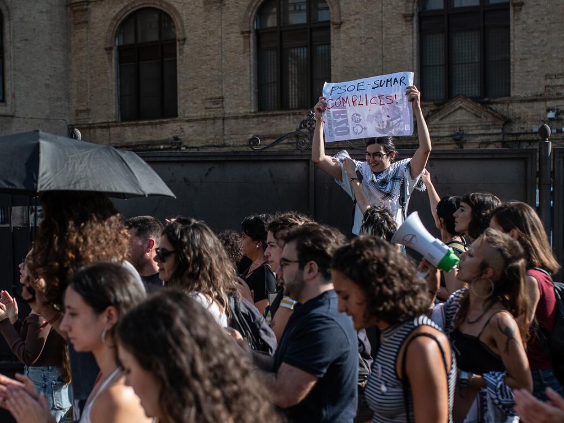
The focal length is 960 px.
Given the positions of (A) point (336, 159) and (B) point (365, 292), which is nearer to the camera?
(B) point (365, 292)

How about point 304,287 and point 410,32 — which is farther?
point 410,32

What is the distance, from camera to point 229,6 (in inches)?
1100

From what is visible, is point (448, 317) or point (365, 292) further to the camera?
point (448, 317)

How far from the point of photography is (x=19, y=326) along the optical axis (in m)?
8.31

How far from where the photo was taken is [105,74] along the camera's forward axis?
30.1 meters

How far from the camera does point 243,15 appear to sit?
27.7 metres

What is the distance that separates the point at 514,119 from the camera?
24943mm

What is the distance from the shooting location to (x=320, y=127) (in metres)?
8.99

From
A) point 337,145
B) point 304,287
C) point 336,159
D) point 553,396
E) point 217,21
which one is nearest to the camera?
point 553,396

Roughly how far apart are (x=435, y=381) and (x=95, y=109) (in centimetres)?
2793

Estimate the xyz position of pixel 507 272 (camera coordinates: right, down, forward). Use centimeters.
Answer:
(104, 28, 453)

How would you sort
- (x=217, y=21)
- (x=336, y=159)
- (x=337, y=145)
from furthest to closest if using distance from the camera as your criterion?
(x=217, y=21) → (x=337, y=145) → (x=336, y=159)

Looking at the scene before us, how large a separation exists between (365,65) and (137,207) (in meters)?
17.4

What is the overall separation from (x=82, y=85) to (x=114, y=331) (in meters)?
28.5

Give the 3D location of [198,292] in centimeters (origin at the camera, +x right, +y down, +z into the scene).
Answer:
(-42, 40, 478)

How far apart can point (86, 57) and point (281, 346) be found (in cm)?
2747

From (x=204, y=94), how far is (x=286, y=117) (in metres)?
2.78

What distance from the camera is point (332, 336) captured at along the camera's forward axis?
13.4 ft

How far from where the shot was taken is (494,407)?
4.53 m

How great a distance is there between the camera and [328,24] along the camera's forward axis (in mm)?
27146

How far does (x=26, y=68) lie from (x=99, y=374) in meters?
27.7

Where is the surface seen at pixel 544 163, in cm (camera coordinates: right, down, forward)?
(259, -47, 967)
